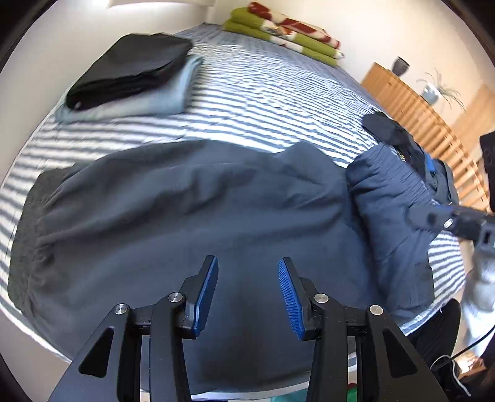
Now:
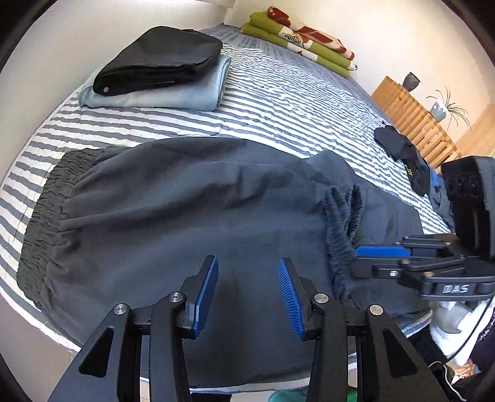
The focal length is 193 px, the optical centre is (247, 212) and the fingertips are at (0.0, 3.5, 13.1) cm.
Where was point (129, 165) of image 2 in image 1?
[88, 180]
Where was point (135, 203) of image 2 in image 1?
[97, 216]
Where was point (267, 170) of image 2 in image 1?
[225, 170]
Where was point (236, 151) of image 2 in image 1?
[192, 155]
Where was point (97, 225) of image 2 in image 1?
[66, 240]
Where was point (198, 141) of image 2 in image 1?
[154, 149]
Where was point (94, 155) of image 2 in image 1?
[61, 174]
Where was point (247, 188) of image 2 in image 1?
[205, 190]
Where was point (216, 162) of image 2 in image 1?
[171, 167]
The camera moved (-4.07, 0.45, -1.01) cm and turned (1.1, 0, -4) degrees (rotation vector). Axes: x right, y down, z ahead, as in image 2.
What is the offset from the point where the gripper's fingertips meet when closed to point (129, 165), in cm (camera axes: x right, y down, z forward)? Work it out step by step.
Same point in image 1: (88, 180)
Lens distortion: too large to triangulate
Depth ≈ 14.2 cm
Right of the camera ≈ -10.4 cm
Down from the camera ≈ -4.1 cm
From the fingertips = (right, down, depth) − fingertips = (-10.4, -4.1, 14.2) − (0.0, 3.5, 13.1) = (-10.4, -7.6, 1.1) cm
If I closed now, would that point be between the fingertips? no
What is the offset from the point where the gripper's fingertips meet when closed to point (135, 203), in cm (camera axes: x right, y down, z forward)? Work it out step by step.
Same point in image 1: (97, 216)
Lens distortion: too large to triangulate
Depth ≈ 14.1 cm
Right of the camera ≈ -9.4 cm
Down from the camera ≈ -0.7 cm
From the fingertips = (right, down, depth) − fingertips = (-9.4, -0.7, 14.1) − (0.0, 3.5, 13.1) = (-9.4, -4.2, 1.0) cm
If I closed now, would that point be between the fingertips? no
